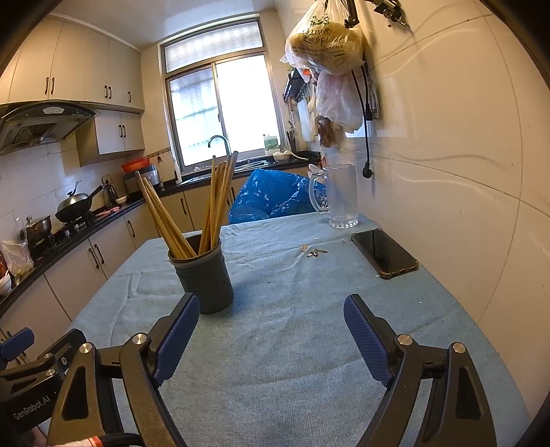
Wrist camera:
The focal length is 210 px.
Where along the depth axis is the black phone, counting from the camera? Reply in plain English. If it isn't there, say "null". The black phone sits 14.0 in from the camera.
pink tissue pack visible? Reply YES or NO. NO
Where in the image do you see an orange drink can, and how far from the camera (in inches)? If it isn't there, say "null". null
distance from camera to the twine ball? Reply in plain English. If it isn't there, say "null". null
